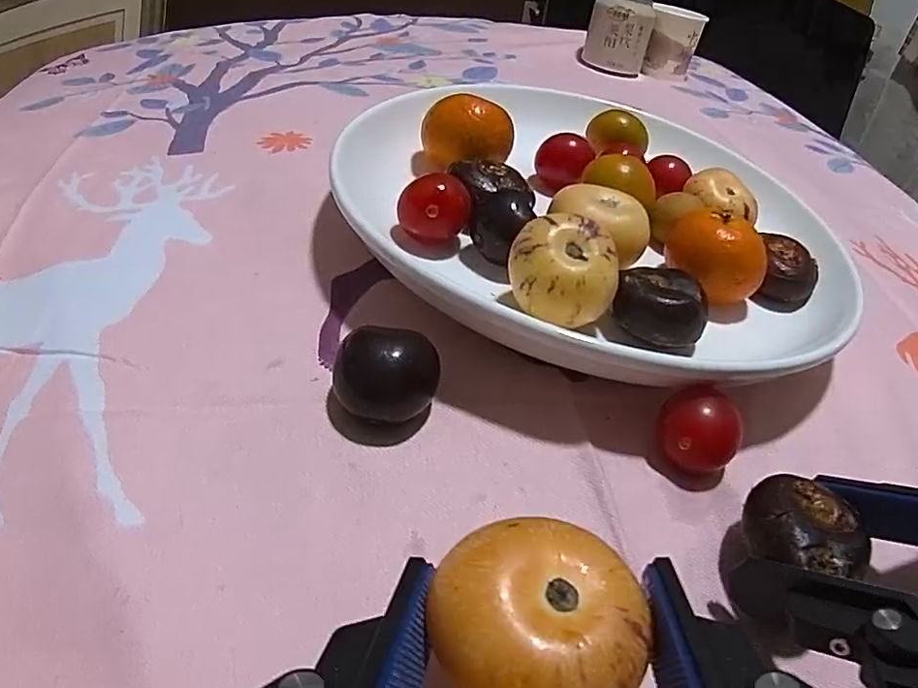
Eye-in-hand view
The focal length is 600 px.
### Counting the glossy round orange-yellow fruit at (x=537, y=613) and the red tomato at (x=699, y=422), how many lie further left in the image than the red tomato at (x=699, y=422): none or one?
one

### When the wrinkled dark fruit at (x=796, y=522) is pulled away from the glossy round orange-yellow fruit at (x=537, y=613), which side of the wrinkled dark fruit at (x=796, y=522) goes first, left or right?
right

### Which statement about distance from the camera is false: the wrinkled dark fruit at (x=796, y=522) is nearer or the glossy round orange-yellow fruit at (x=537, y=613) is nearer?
the wrinkled dark fruit is nearer

